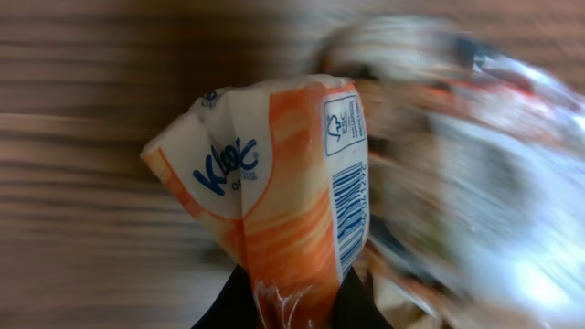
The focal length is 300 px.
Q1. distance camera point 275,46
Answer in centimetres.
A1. Close to 8.8 cm.

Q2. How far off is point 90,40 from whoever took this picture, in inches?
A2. Its depth is about 3.2 in.

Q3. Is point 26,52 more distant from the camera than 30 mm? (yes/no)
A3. Yes.

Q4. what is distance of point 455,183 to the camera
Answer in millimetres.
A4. Its depth is about 112 mm.

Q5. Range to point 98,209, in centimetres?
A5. The depth is 9.9 cm.

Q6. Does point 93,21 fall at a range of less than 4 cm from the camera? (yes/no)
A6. No.

